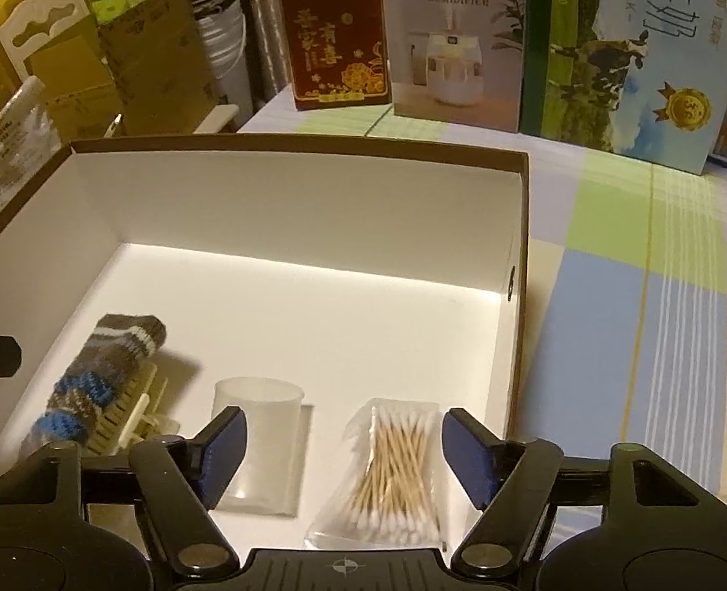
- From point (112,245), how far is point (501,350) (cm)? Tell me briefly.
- Straight-line distance, point (112,245) to point (501,350): 33.7 cm.
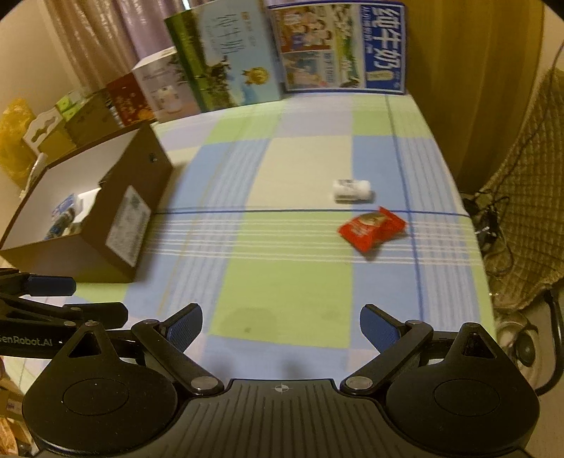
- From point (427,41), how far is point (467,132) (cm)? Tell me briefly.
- Straight-line distance, point (427,41) to point (467,132): 32.2 cm.
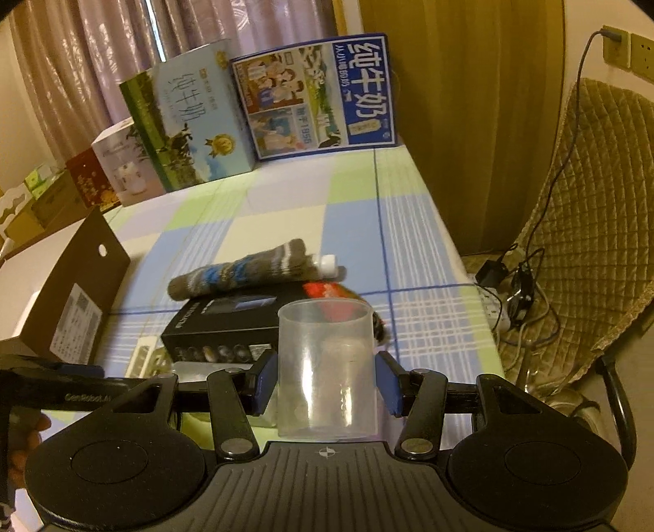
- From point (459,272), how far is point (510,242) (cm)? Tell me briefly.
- Straight-line distance, point (459,272) to point (510,242): 65.7 cm.
